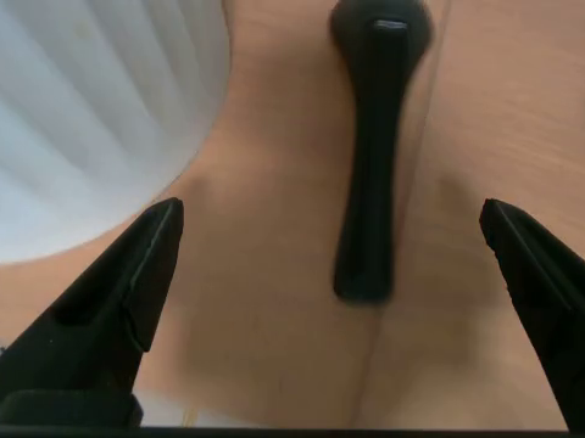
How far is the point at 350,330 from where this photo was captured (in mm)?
173

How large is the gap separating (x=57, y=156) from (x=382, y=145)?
0.136 meters

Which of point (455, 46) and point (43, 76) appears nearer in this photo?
point (43, 76)

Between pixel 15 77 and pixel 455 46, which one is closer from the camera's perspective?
pixel 15 77

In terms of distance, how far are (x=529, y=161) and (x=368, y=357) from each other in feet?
0.424

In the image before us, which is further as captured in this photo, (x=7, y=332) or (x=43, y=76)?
(x=7, y=332)

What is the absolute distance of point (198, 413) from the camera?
0.546ft

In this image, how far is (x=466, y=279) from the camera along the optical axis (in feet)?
0.591

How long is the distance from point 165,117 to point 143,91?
21 mm

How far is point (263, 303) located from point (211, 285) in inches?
0.97

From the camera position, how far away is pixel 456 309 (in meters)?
0.176

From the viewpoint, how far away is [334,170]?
19.8cm

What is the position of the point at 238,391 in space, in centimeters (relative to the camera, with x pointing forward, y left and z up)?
(16.9, 2.3, -7.3)

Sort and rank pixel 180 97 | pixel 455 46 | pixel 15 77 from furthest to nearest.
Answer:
pixel 455 46 → pixel 180 97 → pixel 15 77

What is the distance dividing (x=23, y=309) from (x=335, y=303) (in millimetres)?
138

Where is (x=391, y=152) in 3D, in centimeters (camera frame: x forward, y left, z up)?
(19.4, -4.9, 3.3)

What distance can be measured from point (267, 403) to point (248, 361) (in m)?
0.019

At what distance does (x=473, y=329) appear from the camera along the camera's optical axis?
0.173 m

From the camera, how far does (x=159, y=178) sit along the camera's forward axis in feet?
0.589

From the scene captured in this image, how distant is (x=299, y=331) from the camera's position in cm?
17.3

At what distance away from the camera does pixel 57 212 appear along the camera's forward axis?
151 millimetres

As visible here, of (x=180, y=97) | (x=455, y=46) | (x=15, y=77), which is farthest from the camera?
(x=455, y=46)

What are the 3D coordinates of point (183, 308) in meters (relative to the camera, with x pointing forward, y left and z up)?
(0.175, 0.048, -0.039)
